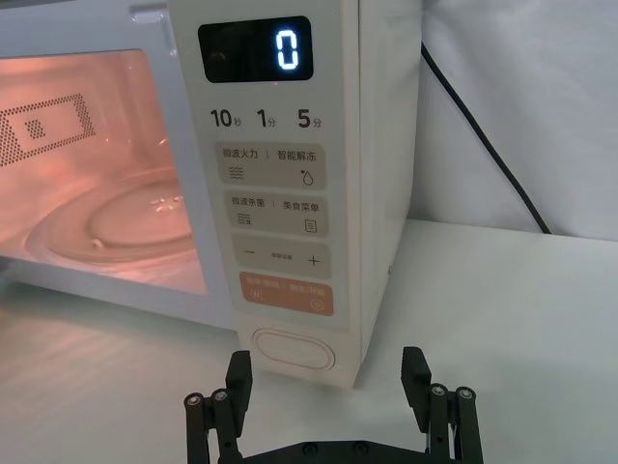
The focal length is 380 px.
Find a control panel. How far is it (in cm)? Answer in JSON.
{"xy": [281, 193], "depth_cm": 19.3}
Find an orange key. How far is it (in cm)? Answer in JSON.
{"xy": [287, 293], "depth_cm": 22.6}
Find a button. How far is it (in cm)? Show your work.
Location: (293, 351)
Endpoints: (252, 340), (334, 359)
Apparent size = sqrt((334 - 252)^2 + (359 - 340)^2) = 84 px
Physical size ≈ 5.8 cm
Depth = focal length * physical size / apparent size = 380 * 5.8 / 84 = 26.2 cm
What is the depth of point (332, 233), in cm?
19.5
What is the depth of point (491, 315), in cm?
32.8
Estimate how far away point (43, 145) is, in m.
0.458
